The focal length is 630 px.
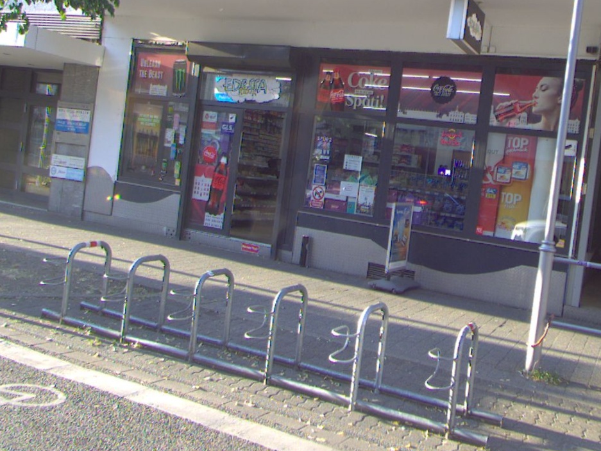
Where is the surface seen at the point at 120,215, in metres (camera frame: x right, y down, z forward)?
(-3.14, -0.18, 11.84)

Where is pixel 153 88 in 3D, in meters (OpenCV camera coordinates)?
(-2.53, -2.32, 11.43)

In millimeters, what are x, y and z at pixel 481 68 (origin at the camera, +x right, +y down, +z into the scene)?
(2487, -2080, 8391)

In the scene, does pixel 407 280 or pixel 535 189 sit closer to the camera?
pixel 535 189

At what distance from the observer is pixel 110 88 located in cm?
1195

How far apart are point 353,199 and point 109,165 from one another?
4927mm

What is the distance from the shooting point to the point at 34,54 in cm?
1144

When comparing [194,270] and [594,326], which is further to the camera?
[194,270]

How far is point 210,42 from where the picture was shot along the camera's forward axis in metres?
10.8

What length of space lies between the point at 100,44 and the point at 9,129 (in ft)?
12.8

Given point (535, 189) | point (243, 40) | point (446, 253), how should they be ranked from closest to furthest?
point (535, 189) → point (446, 253) → point (243, 40)

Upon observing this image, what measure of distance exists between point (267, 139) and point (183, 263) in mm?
7441

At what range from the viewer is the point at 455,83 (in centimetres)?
858

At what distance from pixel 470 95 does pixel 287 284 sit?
11.6 feet

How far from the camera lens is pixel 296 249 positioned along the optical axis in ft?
32.7

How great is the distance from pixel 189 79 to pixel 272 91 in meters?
1.74

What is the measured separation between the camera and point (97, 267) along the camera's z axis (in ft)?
27.3

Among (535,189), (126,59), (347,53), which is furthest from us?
(126,59)

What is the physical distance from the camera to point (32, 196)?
1436cm

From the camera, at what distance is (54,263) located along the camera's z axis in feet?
27.0

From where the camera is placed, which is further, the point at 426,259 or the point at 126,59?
the point at 126,59

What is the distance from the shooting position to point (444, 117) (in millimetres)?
8695

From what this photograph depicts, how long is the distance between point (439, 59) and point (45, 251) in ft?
19.5
